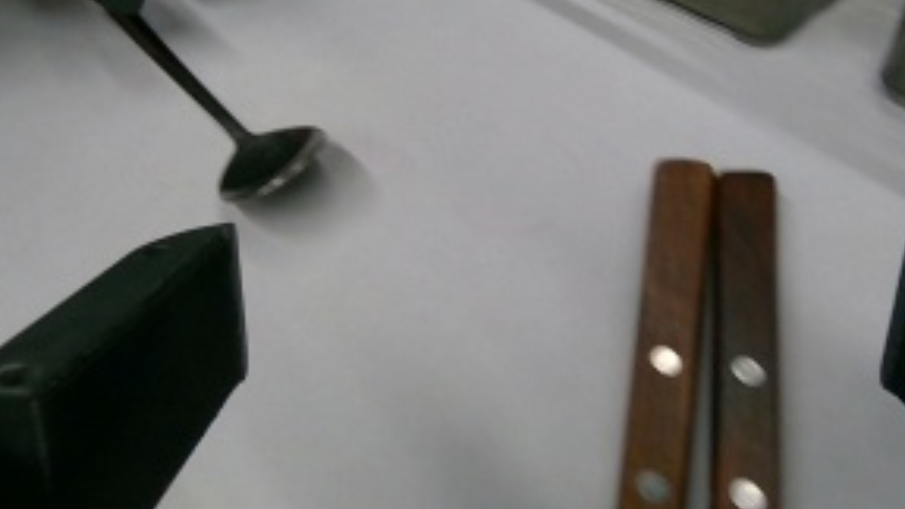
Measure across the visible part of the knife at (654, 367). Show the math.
Actual size ≈ 1.4 cm
Edge pixels: (631, 365), (697, 372)
Size in pixels = √((697 − 631)² + (372 − 365)²) = 66 px
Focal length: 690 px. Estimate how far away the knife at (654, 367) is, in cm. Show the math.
Depth = focal length × actual size ÷ size in pixels = 690 × 1.4 ÷ 66 = 14.6 cm
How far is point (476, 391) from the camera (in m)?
0.16
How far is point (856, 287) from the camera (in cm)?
16.5
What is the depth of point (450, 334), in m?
0.17
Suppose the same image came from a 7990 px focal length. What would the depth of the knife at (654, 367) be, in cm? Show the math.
Depth = focal length × actual size ÷ size in pixels = 7990 × 1.4 ÷ 66 = 169.5 cm
